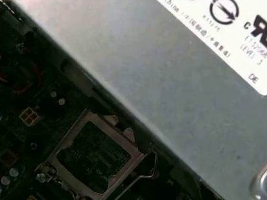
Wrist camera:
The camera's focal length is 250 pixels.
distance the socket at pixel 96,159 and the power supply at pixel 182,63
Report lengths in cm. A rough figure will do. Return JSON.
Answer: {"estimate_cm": 15}
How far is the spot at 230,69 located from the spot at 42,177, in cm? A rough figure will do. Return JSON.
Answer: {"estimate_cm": 17}
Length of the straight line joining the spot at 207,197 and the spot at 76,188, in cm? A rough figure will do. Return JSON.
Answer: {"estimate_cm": 9}
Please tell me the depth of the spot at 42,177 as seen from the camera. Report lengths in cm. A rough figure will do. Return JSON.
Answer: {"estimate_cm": 18}
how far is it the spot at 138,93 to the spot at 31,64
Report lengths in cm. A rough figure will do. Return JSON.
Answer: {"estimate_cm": 16}
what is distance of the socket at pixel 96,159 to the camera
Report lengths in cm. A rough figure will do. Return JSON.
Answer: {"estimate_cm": 19}
